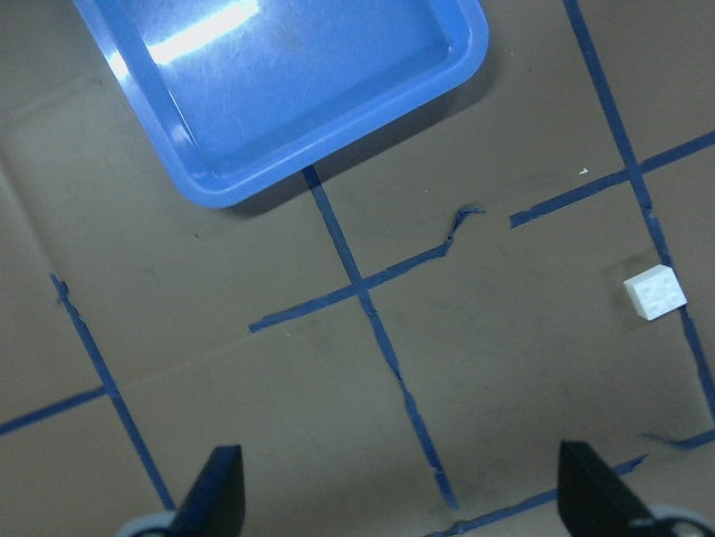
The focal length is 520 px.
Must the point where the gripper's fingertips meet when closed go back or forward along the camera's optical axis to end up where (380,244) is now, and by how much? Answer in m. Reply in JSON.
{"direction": "forward", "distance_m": 0.272}

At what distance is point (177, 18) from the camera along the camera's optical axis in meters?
0.416

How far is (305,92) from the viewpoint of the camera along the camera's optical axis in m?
0.419

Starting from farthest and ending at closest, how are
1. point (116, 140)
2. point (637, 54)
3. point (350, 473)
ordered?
point (350, 473) → point (116, 140) → point (637, 54)

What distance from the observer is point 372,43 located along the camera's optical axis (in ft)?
1.349

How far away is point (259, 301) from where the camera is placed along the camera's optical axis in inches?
17.43

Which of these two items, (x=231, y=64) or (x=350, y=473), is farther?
(x=350, y=473)

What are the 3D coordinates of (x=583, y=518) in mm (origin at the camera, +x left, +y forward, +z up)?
(-55, 129, -64)

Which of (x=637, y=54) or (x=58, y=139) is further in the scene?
(x=58, y=139)

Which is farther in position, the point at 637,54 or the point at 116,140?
the point at 116,140

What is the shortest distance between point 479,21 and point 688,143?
19.5 cm

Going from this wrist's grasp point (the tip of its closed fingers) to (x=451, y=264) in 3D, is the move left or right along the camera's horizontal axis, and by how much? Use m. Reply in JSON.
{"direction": "right", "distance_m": 0.062}

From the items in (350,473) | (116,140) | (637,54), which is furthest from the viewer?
(350,473)

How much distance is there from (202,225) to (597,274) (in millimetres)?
332

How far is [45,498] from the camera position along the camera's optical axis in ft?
1.564

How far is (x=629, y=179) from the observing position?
1.362 feet

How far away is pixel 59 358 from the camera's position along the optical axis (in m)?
0.458

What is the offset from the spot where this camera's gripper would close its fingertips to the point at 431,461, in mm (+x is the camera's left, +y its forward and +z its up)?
(-49, 295, -113)

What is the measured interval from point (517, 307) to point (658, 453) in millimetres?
180

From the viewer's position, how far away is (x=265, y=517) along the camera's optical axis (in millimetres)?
469

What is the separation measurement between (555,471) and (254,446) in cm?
26.7

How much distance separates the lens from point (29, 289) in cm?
45.1

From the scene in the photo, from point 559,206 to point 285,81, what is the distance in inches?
9.63

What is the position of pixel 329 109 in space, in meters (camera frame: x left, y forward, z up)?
(0.029, 0.419, 0.126)

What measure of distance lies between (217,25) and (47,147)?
0.177 m

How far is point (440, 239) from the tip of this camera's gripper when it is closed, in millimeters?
286

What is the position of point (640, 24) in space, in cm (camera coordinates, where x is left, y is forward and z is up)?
(-21.5, 39.9, 18.7)
